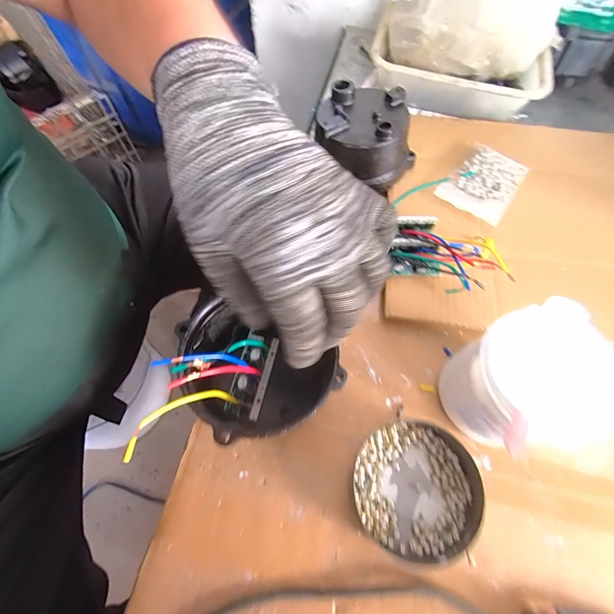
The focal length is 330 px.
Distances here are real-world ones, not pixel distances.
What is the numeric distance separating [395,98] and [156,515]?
0.92 m

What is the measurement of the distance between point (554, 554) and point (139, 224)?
587 mm

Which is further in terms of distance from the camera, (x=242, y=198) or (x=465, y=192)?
(x=465, y=192)

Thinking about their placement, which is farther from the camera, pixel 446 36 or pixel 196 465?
pixel 446 36

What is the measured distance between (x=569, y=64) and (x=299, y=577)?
0.76 meters

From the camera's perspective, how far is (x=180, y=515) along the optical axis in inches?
11.22

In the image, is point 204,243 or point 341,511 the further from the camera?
point 341,511

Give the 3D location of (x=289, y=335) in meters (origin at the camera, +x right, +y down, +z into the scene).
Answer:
(-0.009, 0.015, 0.175)

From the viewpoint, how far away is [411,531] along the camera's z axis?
28.5 centimetres

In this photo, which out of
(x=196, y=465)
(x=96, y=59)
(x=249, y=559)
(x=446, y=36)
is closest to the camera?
(x=249, y=559)

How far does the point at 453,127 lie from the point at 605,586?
0.53 m

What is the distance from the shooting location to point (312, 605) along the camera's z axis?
26.2 cm

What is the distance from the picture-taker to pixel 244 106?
6.79 inches

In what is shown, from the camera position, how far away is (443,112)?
0.51 meters

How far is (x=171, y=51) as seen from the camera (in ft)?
0.57

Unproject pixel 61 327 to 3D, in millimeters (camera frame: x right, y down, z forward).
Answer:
(-215, 18, 293)

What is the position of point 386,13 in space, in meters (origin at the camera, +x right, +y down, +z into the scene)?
(0.122, -0.450, 0.514)

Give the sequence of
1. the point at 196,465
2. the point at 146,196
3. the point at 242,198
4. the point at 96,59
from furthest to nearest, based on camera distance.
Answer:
the point at 96,59
the point at 146,196
the point at 196,465
the point at 242,198

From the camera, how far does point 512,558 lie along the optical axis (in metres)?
0.28

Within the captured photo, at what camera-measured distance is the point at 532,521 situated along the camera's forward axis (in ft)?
0.96

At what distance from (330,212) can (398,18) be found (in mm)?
448

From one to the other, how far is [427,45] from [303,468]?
0.52 metres

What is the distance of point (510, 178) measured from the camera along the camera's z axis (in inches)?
17.03
